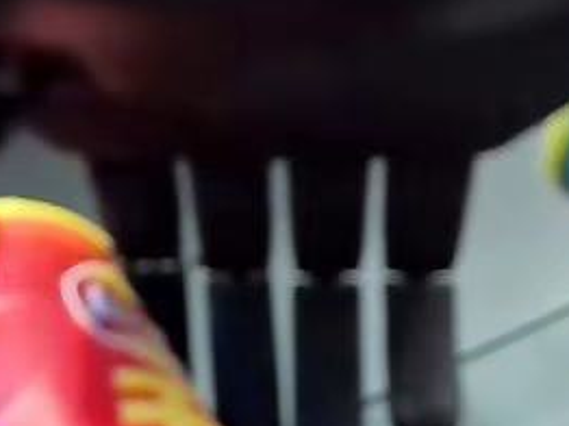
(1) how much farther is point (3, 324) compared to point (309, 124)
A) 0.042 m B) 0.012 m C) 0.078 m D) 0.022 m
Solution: D
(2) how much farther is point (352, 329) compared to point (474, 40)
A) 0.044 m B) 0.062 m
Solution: B
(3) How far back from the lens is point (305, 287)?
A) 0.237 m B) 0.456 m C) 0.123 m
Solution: C
